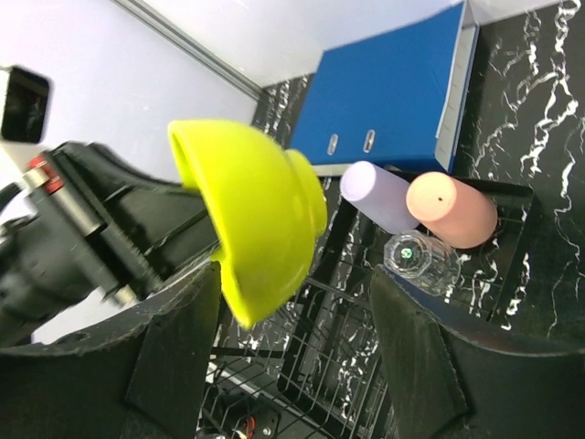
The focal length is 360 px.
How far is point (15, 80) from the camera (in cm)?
20.1
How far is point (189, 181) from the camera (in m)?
0.22
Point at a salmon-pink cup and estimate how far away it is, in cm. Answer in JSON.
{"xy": [448, 206], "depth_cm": 40.6}
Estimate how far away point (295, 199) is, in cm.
15.3
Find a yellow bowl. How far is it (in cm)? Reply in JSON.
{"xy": [260, 191], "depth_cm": 14.3}
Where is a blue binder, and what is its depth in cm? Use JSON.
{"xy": [385, 102], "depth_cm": 61.7}
